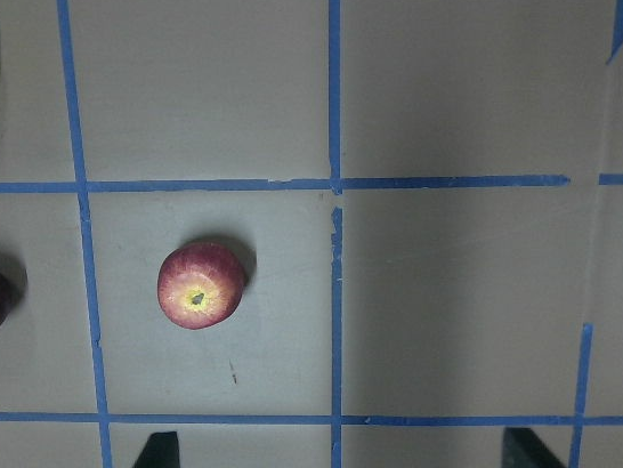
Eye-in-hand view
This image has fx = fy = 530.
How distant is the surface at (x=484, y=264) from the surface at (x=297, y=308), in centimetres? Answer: 18.2 centimeters
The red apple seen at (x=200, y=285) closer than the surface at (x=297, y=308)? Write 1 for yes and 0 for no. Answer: 1
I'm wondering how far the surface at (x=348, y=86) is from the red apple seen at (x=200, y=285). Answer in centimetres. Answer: 21.8 centimeters
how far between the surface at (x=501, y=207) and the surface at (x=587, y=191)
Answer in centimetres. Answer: 7.7 centimeters
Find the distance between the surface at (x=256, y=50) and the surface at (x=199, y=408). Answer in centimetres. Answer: 35.0 centimeters
